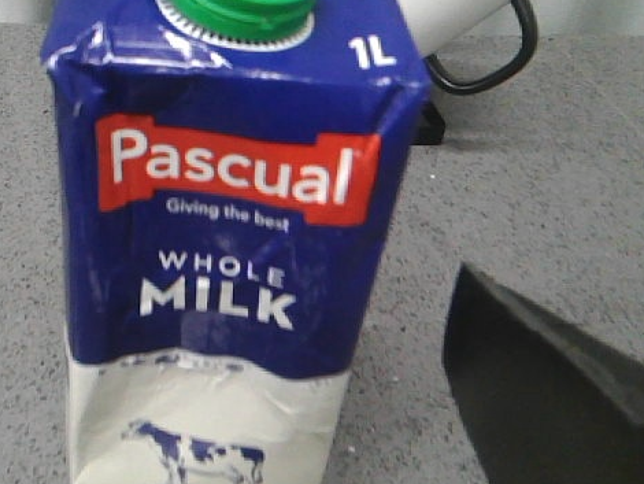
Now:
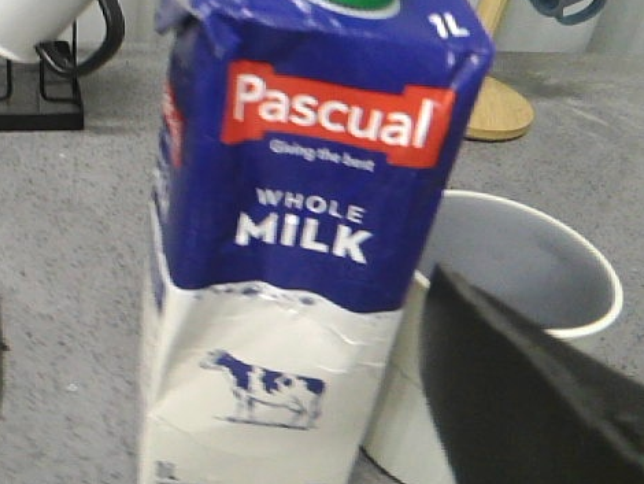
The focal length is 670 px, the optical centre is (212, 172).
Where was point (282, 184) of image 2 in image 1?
moved
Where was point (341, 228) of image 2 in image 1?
moved
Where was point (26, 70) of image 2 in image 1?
hidden
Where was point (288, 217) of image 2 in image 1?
moved
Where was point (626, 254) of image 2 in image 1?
out of view
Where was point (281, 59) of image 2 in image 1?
moved
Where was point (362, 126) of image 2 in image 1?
moved
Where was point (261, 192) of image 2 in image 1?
moved
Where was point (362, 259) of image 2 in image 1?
moved
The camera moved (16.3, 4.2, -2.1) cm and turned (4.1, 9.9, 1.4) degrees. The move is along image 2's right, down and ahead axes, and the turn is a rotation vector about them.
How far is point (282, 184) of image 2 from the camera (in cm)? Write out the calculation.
In image 1: it moved, so can't triangulate
Depth ≈ 16.9 cm
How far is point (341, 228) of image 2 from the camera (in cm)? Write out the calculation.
In image 1: it moved, so can't triangulate
Depth ≈ 17.5 cm
